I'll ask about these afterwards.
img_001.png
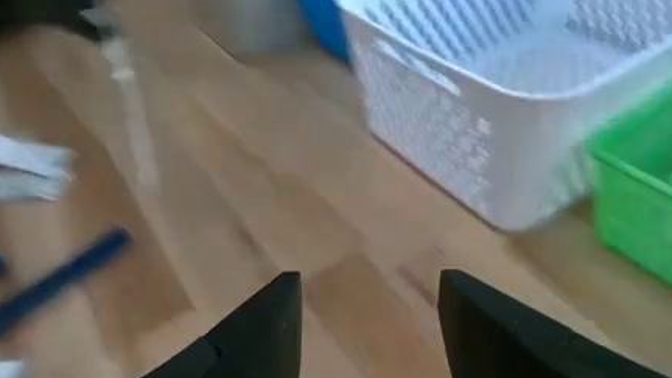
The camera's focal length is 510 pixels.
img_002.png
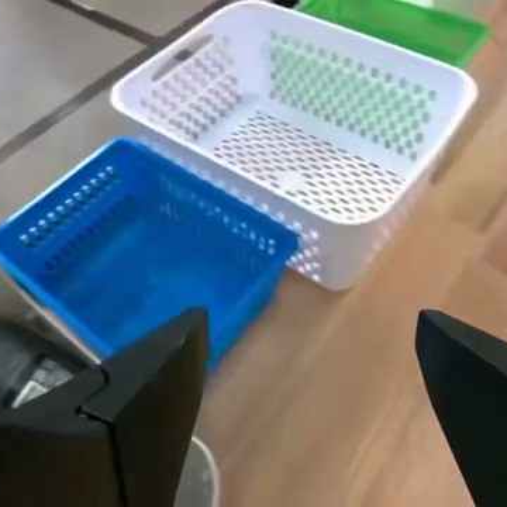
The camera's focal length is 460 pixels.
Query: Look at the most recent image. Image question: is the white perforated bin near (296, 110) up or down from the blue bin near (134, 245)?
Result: Up
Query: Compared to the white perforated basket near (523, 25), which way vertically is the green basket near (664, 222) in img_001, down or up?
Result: Down
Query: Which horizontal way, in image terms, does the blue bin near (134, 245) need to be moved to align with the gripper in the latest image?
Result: Right
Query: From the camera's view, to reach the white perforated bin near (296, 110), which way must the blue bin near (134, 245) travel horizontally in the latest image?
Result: Right
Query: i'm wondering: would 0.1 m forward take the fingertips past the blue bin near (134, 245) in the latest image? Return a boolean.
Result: False
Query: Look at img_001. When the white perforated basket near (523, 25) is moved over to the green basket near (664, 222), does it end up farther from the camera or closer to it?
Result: Closer
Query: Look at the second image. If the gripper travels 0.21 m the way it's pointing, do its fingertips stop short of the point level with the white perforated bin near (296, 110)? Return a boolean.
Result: True
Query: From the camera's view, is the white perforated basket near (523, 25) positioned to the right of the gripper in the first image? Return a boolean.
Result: True
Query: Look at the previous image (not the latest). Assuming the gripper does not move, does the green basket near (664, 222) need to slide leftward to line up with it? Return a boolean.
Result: True
